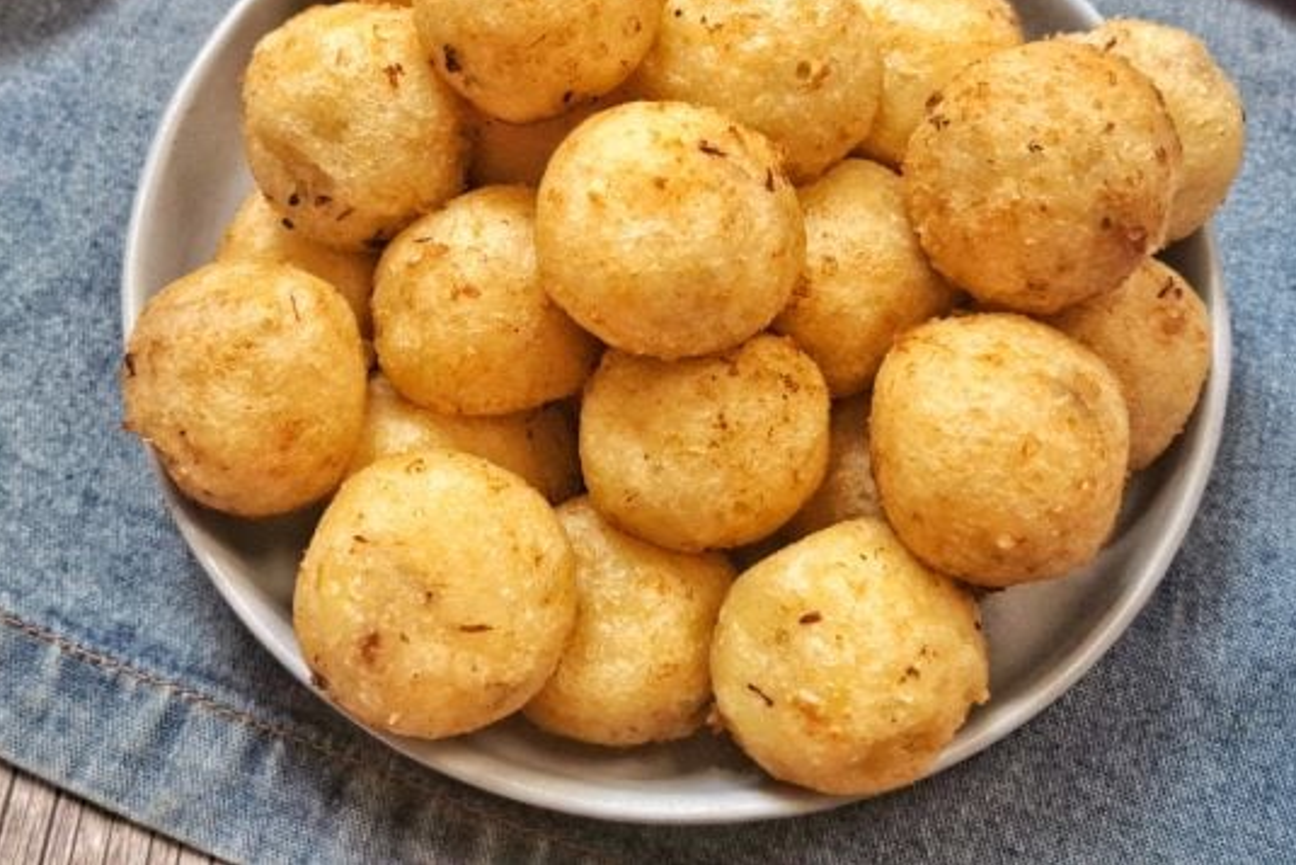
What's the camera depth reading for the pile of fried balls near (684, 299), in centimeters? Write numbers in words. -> forty-two centimetres
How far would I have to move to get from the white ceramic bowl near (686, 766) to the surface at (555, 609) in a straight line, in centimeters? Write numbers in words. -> five centimetres
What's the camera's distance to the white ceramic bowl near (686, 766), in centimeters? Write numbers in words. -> forty-five centimetres
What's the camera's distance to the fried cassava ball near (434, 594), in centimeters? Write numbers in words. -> forty-two centimetres
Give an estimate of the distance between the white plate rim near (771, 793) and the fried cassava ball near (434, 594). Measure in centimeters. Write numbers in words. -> eight centimetres
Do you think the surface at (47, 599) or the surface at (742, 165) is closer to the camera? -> the surface at (742, 165)
